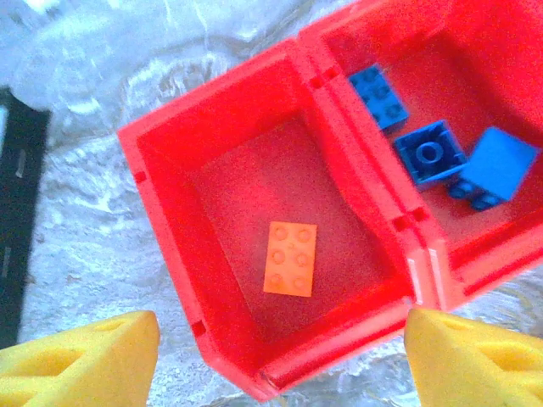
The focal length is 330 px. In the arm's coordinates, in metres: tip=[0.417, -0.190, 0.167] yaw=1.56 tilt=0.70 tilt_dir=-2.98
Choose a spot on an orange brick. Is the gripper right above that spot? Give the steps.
Orange brick: at (291, 243)
Spot straight below the gripper: (310, 303)
Error right in the image ~ -0.010 m
Error up in the image ~ 0.039 m
Image right, in the arm's axes = (cos(yaw), sin(yaw)) = (cos(1.56), sin(1.56)) = (0.011, 1.000)
Image up, in the arm's axes = (-sin(yaw), cos(yaw)) = (-1.000, 0.011)
Move = error right * image right + error up * image up = -0.010 * (0.011, 1.000) + 0.039 * (-1.000, 0.011) = (-0.039, -0.010) m
New position = tip + move = (0.417, -0.190) + (-0.039, -0.010) = (0.378, -0.200) m
Length of the move = sqrt((-0.039)**2 + (-0.010)**2) = 0.040 m
Lined up (within 0.02 m)? 0.040 >= 0.02, so no
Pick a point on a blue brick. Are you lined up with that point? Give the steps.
Blue brick: at (501, 161)
Spot straight below the gripper: (310, 303)
Error right in the image ~ 0.121 m
Error up in the image ~ 0.084 m
Image right, in the arm's axes = (cos(yaw), sin(yaw)) = (cos(1.56), sin(1.56)) = (0.011, 1.000)
Image up, in the arm's axes = (-sin(yaw), cos(yaw)) = (-1.000, 0.011)
Move = error right * image right + error up * image up = 0.121 * (0.011, 1.000) + 0.084 * (-1.000, 0.011) = (-0.083, 0.122) m
New position = tip + move = (0.417, -0.190) + (-0.083, 0.122) = (0.334, -0.068) m
Length of the move = sqrt((-0.083)**2 + 0.122**2) = 0.148 m
Lined up (within 0.02 m)? 0.148 >= 0.02, so no
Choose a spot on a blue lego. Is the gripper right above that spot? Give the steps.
Blue lego: at (370, 84)
Spot straight below the gripper: (310, 303)
Error right in the image ~ 0.049 m
Error up in the image ~ 0.153 m
Image right, in the arm's axes = (cos(yaw), sin(yaw)) = (cos(1.56), sin(1.56)) = (0.011, 1.000)
Image up, in the arm's axes = (-sin(yaw), cos(yaw)) = (-1.000, 0.011)
Move = error right * image right + error up * image up = 0.049 * (0.011, 1.000) + 0.153 * (-1.000, 0.011) = (-0.152, 0.051) m
New position = tip + move = (0.417, -0.190) + (-0.152, 0.051) = (0.265, -0.139) m
Length of the move = sqrt((-0.152)**2 + 0.051**2) = 0.160 m
Lined up (within 0.02 m)? 0.160 >= 0.02, so no
